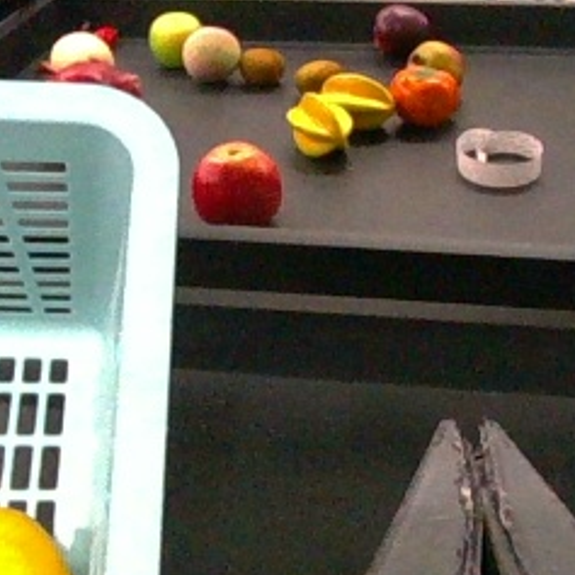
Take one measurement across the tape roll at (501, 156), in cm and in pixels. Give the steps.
Actual size ≈ 9.9 cm
Edges: (454, 160), (542, 160)
Apparent size = 542 − 454 = 88 px
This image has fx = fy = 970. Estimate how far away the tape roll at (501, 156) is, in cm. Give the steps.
Distance = focal length × actual size / apparent size = 970 × 9.9 / 88 = 109.1 cm
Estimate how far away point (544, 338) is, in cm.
75.7
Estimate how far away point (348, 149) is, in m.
1.165
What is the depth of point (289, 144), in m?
1.182
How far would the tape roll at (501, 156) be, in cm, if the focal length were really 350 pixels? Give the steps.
Distance = focal length × actual size / apparent size = 350 × 9.9 / 88 = 39.4 cm
